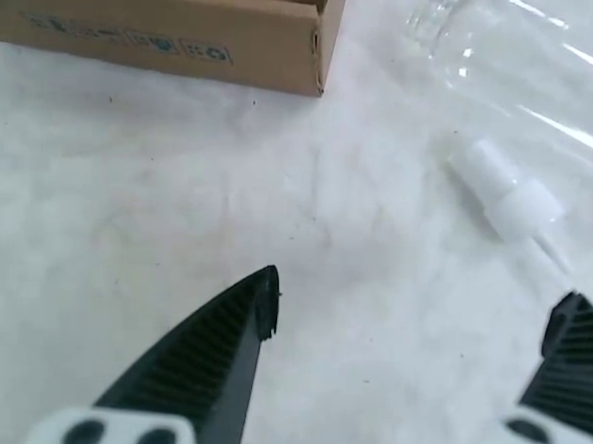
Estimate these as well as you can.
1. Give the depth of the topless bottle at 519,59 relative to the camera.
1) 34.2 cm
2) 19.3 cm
2
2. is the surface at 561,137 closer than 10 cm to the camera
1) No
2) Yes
1
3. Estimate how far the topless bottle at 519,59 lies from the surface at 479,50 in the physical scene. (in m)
0.017 m.
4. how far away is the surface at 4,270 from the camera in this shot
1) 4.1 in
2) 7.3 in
2
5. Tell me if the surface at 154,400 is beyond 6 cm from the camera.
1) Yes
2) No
1
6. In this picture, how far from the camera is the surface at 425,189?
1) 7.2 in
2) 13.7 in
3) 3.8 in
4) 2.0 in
1
